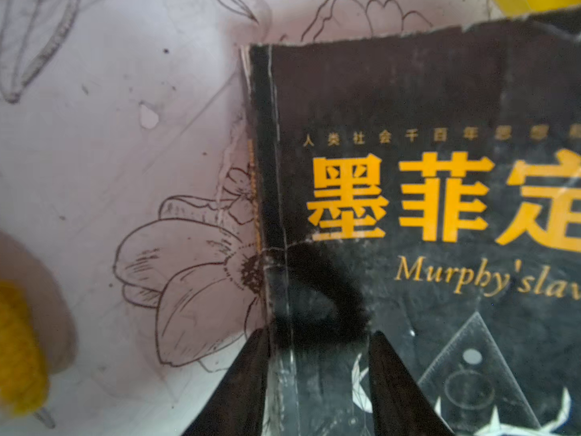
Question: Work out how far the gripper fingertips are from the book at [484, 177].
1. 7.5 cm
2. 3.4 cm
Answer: 1

